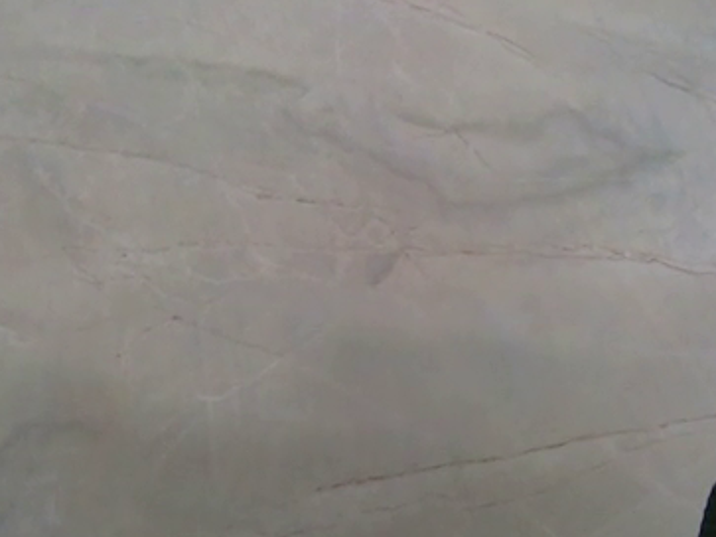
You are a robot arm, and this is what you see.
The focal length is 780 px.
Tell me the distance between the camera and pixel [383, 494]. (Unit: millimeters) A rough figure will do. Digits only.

150

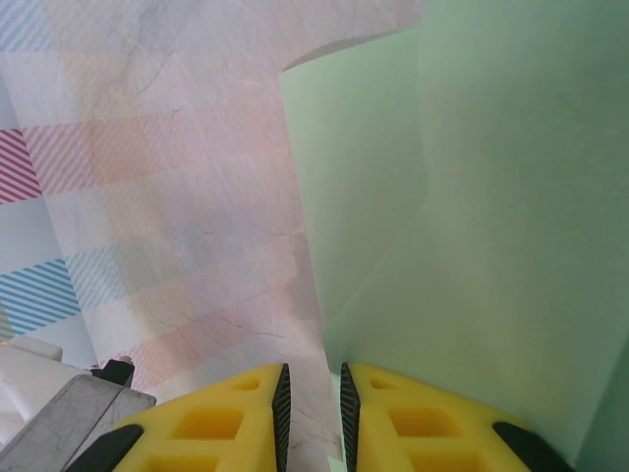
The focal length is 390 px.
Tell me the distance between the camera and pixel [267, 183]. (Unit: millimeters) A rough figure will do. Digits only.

99

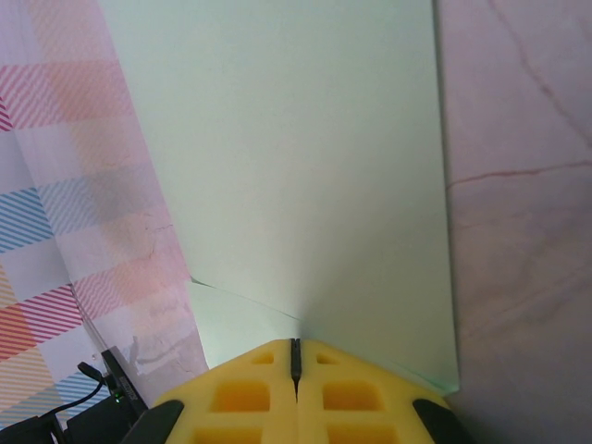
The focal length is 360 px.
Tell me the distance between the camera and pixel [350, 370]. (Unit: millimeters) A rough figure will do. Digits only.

73

